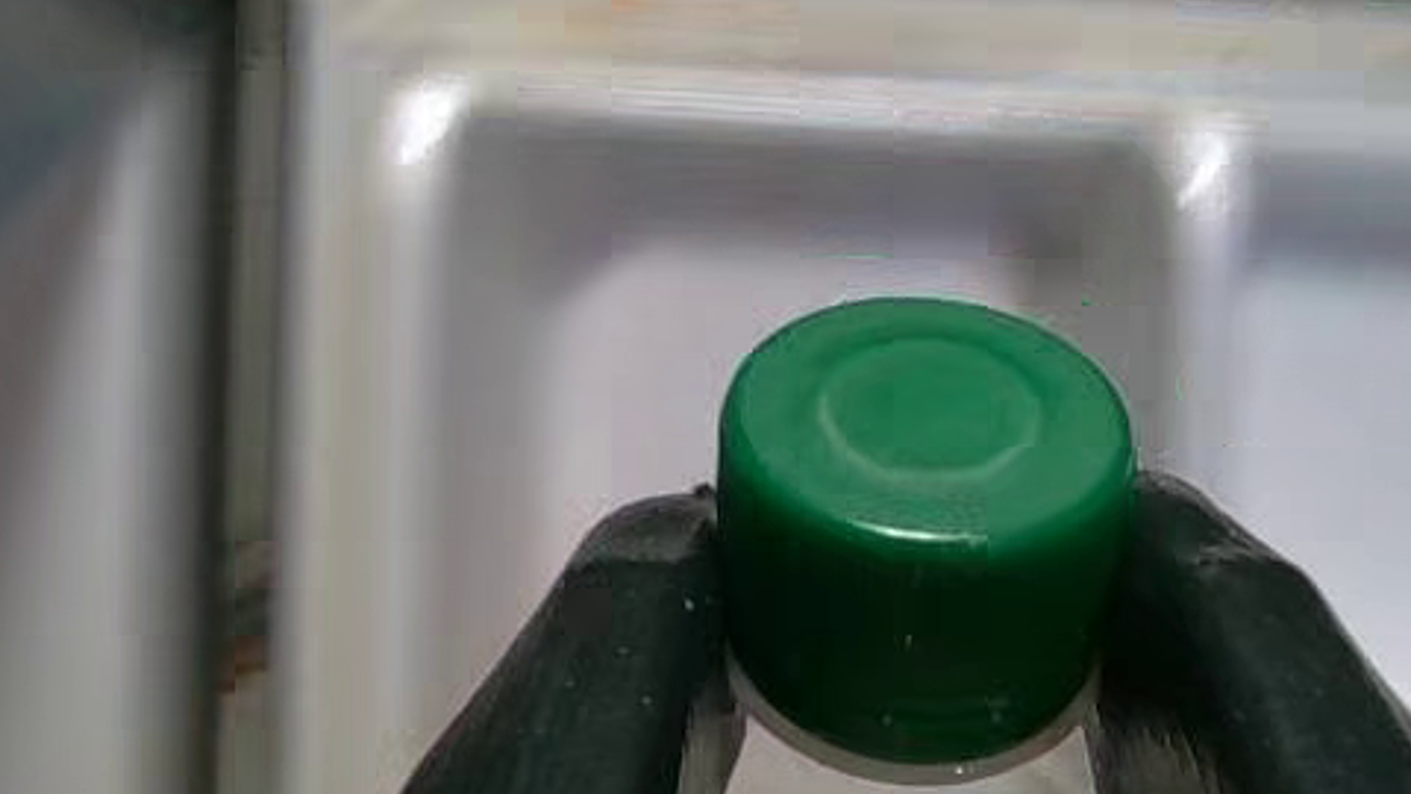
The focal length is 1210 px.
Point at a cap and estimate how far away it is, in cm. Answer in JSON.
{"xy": [924, 521], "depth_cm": 7.7}
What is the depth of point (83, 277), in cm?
28.3
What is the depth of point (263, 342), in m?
0.28
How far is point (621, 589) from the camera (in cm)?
7.8
